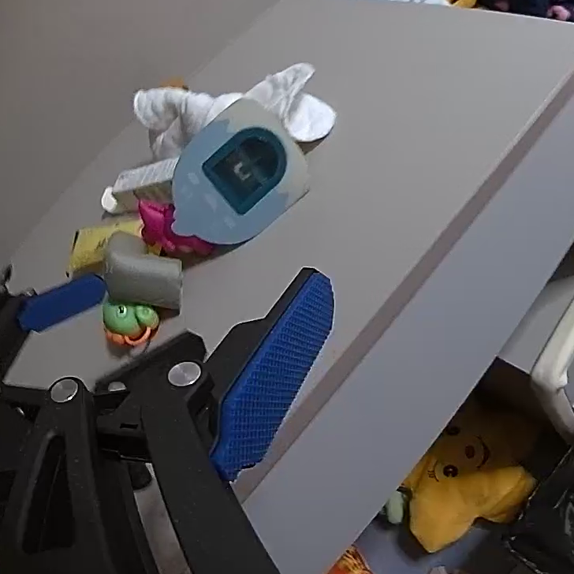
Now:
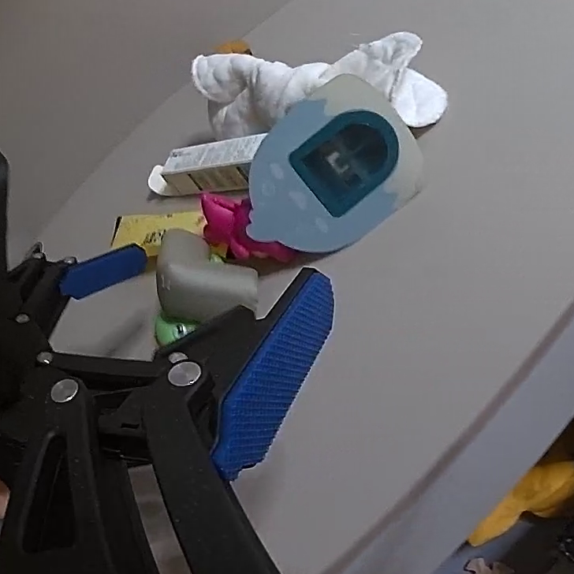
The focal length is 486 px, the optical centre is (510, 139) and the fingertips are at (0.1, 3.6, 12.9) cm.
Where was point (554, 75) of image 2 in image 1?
[423, 92]
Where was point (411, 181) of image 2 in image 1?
[299, 184]
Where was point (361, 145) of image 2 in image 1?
[259, 156]
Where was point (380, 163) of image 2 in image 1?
[274, 170]
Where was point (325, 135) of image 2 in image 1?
[229, 147]
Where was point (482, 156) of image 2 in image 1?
[357, 162]
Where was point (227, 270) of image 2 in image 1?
[158, 260]
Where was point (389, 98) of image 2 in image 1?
[282, 117]
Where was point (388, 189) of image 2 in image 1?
[280, 191]
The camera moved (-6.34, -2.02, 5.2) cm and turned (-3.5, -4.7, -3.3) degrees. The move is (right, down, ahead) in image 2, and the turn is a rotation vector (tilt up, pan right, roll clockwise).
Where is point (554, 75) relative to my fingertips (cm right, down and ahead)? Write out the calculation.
Match in image 1: (423, 92)
Lens distortion: small
Corrected for the turn = (423, 92) rotated by (3.5, 4.7, 3.3) degrees = (467, 59)
Shift in x = 467 − 554 = -87 px
Pixels from centre = 467 − 510 = -43 px
Depth = (focal length × move right − pixels from centre × move ahead) / shift = (486 × (-6.34) − (-43) × 5.2) / (-87) = (-3081.24 − (-223.6)) / (-87) = -2857.64 / (-87) = 32.8 cm
Right of the camera = (x − centre x) × depth / focal length = (554 − 510) × 32.8 / 486 = 3.0 cm
Down from the camera = (y − centre y) × depth / focal length = (75 − 139) × 32.8 / 486 = -4.3 cm
Offset = (right, down, depth) − fingertips = (3.0, -4.3, 32.8) − (0.1, 3.6, 12.9) = (2.9, -7.9, 19.9) cm
Between the fingers? no
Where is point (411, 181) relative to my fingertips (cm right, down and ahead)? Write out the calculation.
Match in image 1: (299, 184)
Lens distortion: too large to triangulate
Estimated depth ≈ 27.1 cm
Right of the camera ≈ -5.7 cm
Down from the camera ≈ 2.4 cm
Offset = (right, down, depth) − fingertips = (-5.7, 2.4, 27.1) − (0.1, 3.6, 12.9) = (-5.8, -1.2, 14.2) cm
Between the fingers? no
